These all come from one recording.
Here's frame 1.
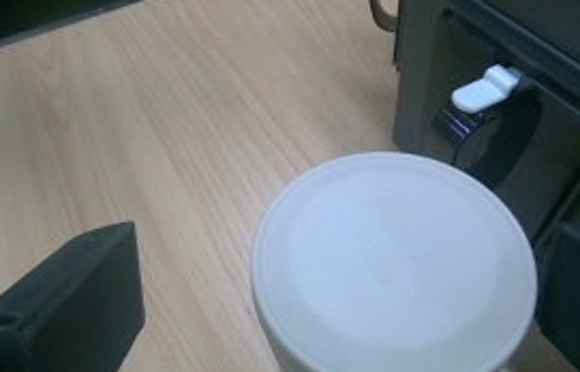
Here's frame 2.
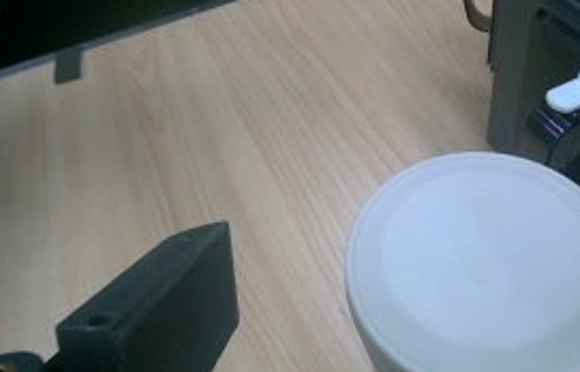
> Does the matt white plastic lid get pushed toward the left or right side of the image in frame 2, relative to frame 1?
Right.
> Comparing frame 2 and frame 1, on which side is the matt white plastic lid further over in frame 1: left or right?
Left.
